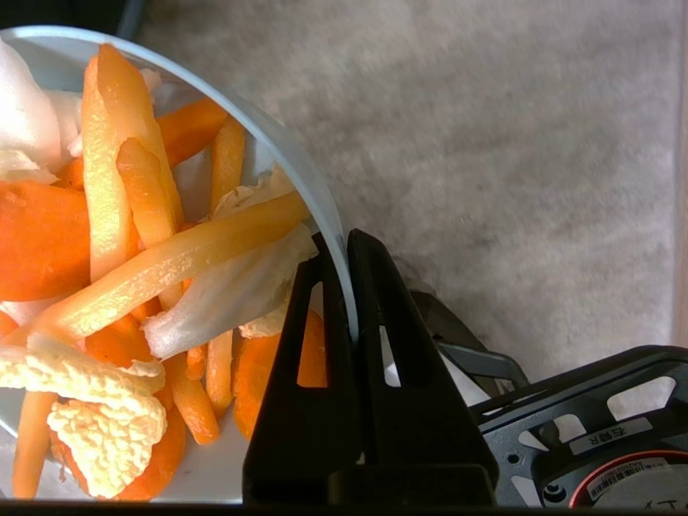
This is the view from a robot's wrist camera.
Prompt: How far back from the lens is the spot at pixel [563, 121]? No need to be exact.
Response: It's about 0.68 m away.

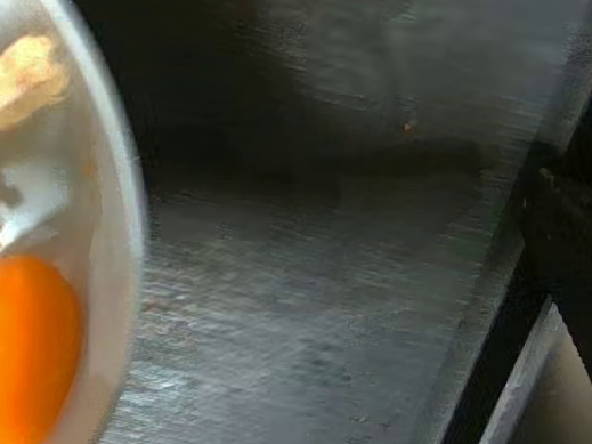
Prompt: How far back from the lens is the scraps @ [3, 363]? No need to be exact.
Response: It's about 0.11 m away.

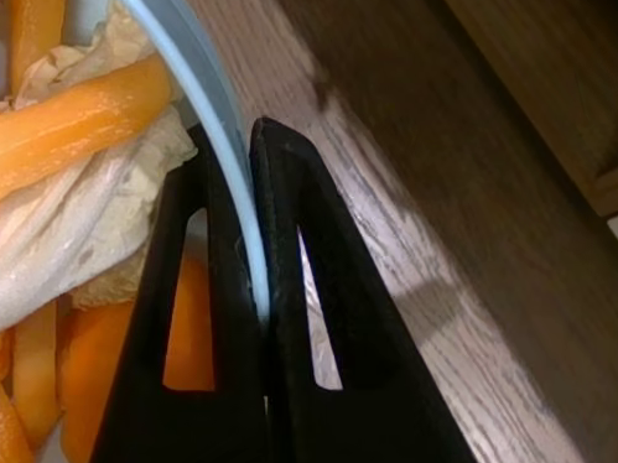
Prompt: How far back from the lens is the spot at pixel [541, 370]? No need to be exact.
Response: It's about 0.54 m away.

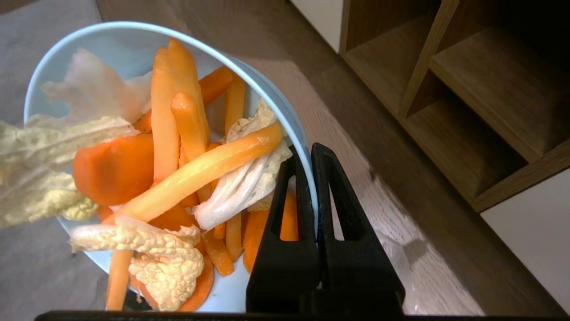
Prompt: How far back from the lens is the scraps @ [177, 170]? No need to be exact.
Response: It's about 0.12 m away.

